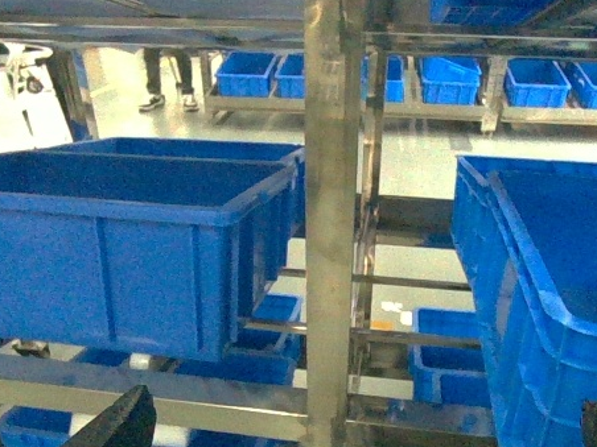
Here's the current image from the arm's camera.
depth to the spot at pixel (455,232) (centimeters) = 98.7
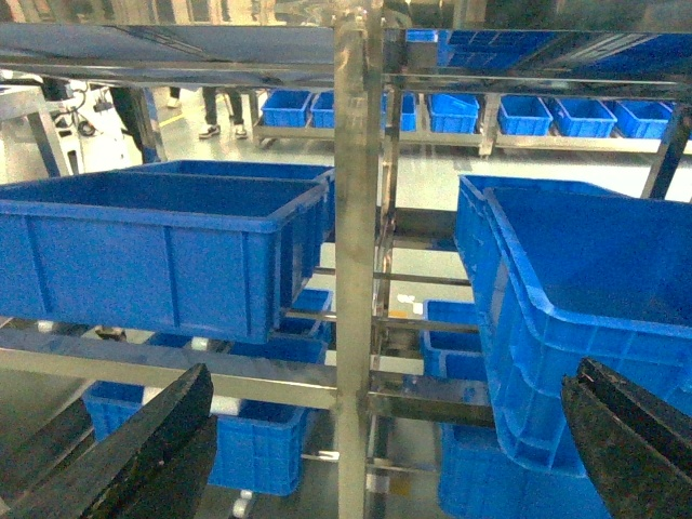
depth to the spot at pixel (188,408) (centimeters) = 8.9
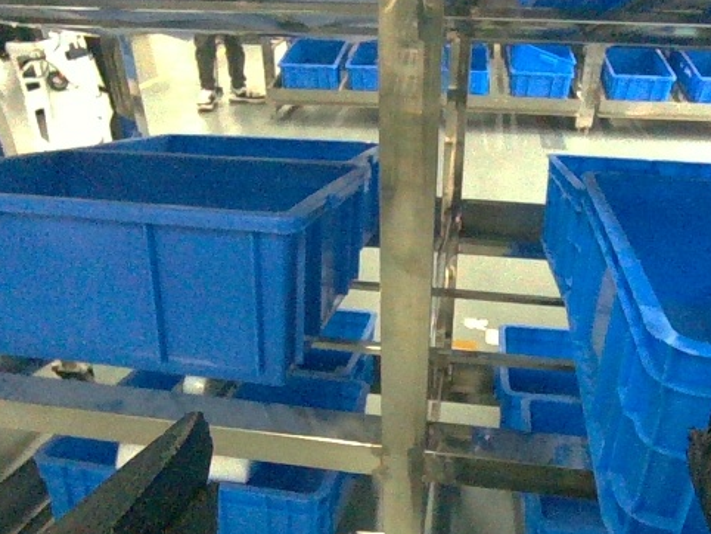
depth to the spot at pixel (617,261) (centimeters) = 44.8
